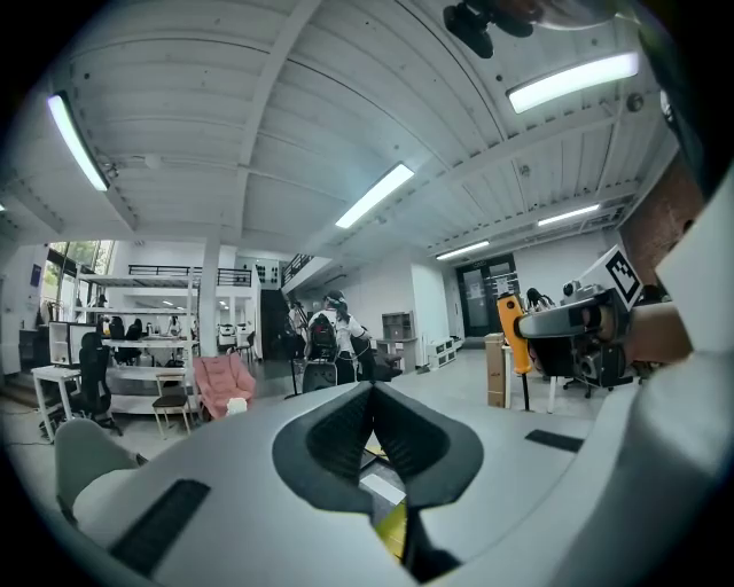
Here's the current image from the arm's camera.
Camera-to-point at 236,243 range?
2.46 metres
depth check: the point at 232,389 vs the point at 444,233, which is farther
the point at 444,233
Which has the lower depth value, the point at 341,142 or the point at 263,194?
the point at 341,142
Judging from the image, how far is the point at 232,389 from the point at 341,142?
2.99 metres
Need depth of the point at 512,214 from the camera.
2.67 metres
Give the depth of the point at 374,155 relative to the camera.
1.54 metres
